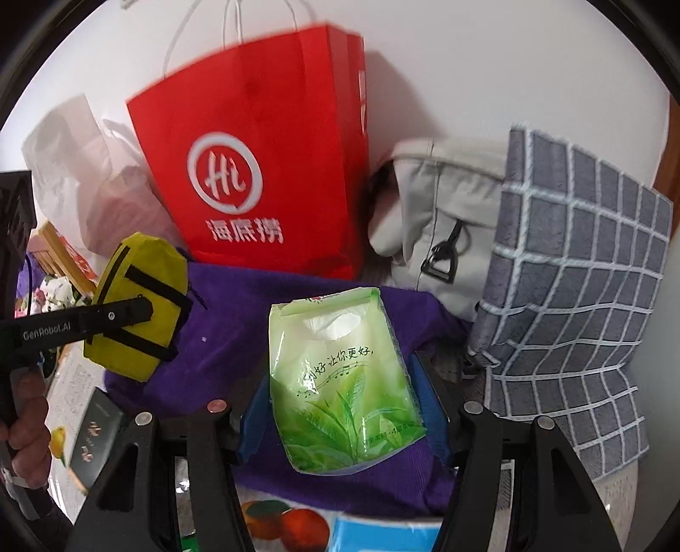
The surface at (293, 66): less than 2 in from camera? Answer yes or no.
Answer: no
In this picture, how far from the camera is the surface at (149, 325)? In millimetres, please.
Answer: approximately 161 mm
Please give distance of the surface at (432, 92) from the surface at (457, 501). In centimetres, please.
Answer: approximately 32.1 cm
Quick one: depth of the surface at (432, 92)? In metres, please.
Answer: approximately 0.214 m
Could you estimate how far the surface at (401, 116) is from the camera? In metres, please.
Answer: approximately 0.243 m
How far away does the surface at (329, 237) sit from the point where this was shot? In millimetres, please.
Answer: approximately 243 mm
